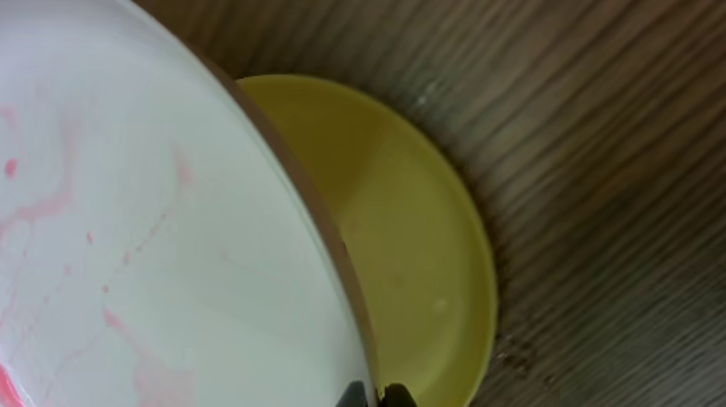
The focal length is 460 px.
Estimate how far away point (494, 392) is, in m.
0.195
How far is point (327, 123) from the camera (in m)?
0.183
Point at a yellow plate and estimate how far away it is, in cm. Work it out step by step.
Location: (389, 188)
Endpoints: (328, 82), (471, 396)
Apparent span = sqrt((471 - 328)^2 + (396 - 82)^2) = 345 px
True span: about 13.9 cm
Depth = focal length * true span / apparent span = 460 * 13.9 / 345 = 18.5 cm
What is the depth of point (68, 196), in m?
0.129
